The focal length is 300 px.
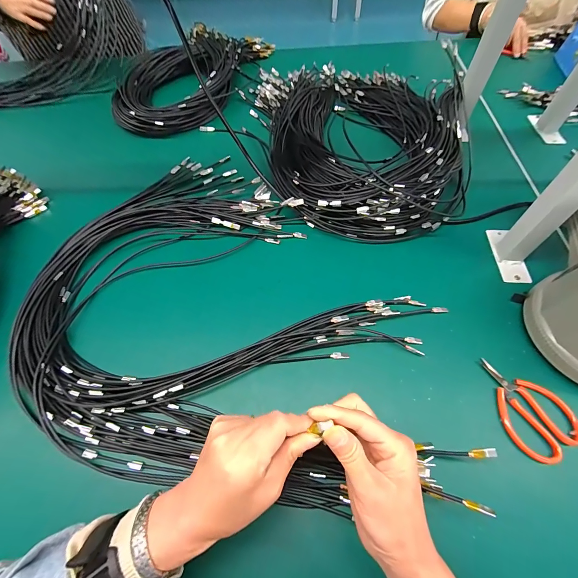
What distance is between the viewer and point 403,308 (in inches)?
16.20

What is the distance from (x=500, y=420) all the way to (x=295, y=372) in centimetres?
24.2

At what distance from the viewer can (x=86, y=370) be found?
381 mm

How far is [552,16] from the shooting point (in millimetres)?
862

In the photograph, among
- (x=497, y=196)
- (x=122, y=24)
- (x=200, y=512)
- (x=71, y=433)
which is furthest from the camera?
(x=122, y=24)

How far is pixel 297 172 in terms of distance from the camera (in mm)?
511

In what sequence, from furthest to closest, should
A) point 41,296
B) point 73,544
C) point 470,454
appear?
point 41,296
point 470,454
point 73,544

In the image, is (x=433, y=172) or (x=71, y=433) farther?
(x=433, y=172)

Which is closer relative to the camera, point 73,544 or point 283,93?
point 73,544

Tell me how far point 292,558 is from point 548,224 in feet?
1.581

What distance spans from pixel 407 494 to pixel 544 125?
2.498 ft

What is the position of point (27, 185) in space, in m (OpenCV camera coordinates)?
(-0.501, -0.197, 0.574)

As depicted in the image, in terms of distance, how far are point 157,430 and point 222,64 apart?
798mm

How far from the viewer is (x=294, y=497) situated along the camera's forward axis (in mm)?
315

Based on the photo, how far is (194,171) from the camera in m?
0.600

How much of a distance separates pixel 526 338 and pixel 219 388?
0.400 metres

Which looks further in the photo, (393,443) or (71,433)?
(71,433)

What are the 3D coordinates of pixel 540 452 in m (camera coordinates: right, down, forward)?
(0.273, 0.177, 0.324)

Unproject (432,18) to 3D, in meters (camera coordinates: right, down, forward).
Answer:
(0.438, -0.827, 0.915)

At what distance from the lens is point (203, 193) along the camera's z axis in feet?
1.832

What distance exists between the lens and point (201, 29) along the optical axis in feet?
2.700

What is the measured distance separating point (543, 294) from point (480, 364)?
0.120 meters

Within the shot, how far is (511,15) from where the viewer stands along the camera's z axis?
1.523ft
